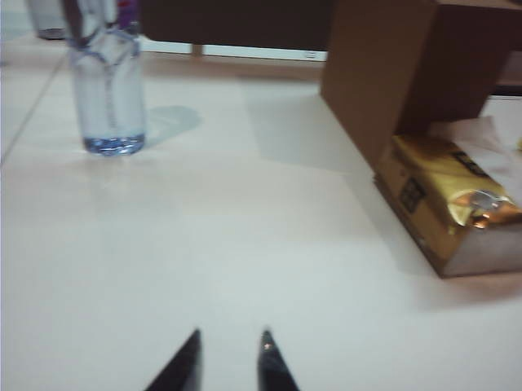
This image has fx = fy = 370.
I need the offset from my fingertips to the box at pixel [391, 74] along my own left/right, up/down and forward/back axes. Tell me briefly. Head 13.0 centimetres right, 0.6 centimetres up and 32.3 centimetres forward.
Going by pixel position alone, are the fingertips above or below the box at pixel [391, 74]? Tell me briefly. In the image, the fingertips are below the box at pixel [391, 74].
